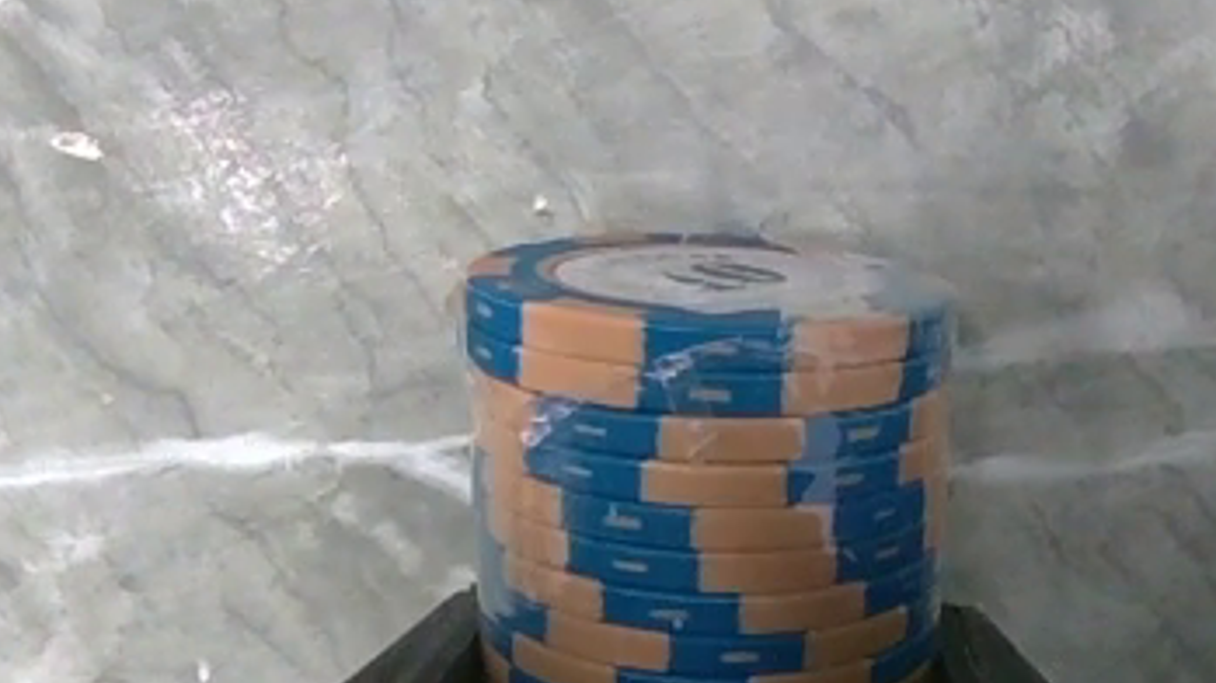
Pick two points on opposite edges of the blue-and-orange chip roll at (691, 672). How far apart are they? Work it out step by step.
Real size ≈ 3.6 cm
Opposite edges: (486, 672), (932, 672)
Size in the image = 932 - 486 = 446 px
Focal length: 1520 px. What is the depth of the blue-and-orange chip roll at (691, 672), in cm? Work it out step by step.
Depth = focal length · real size / size in the image = 1520 · 3.6 / 446 = 12.3 cm
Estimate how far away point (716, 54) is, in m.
0.140
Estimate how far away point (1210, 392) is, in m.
0.147
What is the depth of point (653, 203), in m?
0.144
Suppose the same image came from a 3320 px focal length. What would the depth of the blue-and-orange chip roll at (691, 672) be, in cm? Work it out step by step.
Depth = focal length · real size / size in the image = 3320 · 3.6 / 446 = 26.8 cm
